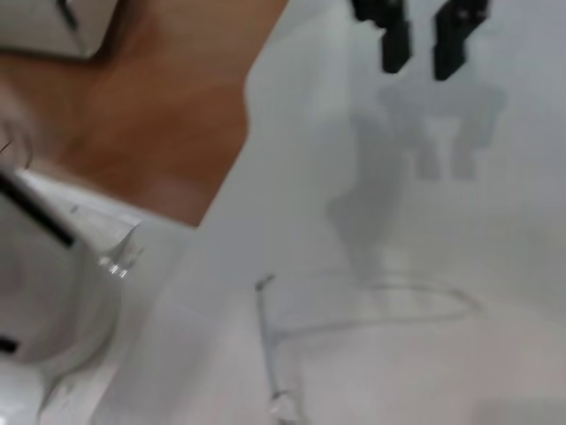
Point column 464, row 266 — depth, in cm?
Depth: 37.5 centimeters.
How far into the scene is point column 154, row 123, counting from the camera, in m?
About 1.347 meters from the camera.
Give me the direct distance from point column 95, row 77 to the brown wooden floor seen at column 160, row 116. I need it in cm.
Looks like 21.4 centimeters.
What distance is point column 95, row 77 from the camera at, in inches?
Approximately 55.3 inches.
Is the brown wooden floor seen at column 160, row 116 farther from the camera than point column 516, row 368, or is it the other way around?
The brown wooden floor seen at column 160, row 116 lies farther out.
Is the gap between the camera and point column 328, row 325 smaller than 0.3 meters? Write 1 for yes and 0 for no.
0
